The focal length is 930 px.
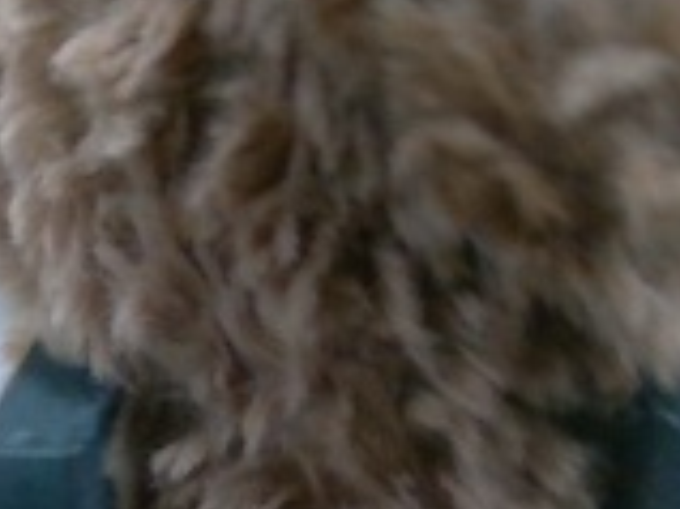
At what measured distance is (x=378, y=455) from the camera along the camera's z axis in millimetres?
77

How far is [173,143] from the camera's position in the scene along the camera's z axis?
7.4cm

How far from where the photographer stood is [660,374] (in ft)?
0.250

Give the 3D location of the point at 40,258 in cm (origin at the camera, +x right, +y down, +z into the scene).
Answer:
(-2.6, 0.0, 7.8)

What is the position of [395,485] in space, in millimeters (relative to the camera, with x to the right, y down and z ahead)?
(5, 19, 77)

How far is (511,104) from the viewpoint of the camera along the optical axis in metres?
0.067

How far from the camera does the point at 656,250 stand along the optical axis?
7.0 centimetres

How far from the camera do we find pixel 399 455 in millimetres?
77

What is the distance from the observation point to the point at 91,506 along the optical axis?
0.236ft

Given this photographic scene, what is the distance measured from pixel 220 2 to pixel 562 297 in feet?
0.112

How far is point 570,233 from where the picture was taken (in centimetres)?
7.0

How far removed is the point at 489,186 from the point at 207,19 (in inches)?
0.98

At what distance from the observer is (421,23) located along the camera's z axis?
6.6 cm

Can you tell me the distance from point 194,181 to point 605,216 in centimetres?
3.1

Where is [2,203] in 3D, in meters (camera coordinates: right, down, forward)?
(-0.030, -0.005, 0.080)

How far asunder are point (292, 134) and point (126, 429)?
29 mm

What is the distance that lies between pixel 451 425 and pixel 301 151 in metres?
0.025
